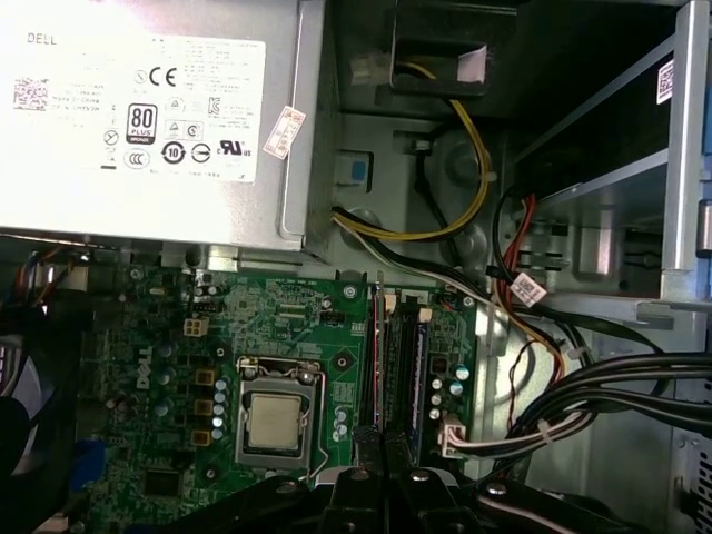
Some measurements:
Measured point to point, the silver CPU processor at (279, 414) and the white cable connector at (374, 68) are 19.6 centimetres apart.
